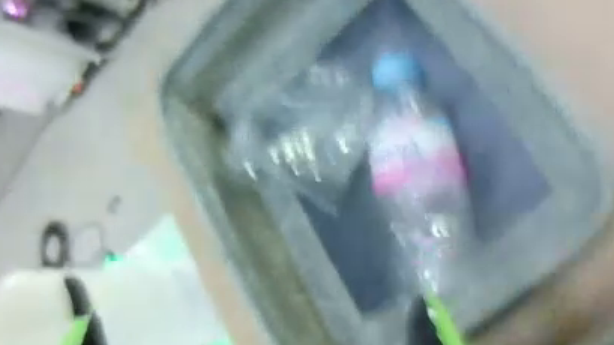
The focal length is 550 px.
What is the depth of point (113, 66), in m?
2.146
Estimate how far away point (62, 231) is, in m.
2.258
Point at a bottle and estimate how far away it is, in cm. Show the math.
Position in the image: (418, 173)
Endpoints: (372, 185), (461, 159)
Apparent size = sqrt((461 - 372)^2 + (185 - 159)^2) = 93 px
Actual size ≈ 5.8 cm
Depth = focal length * actual size / apparent size = 550 * 5.8 / 93 = 34.3 cm
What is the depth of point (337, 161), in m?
0.408
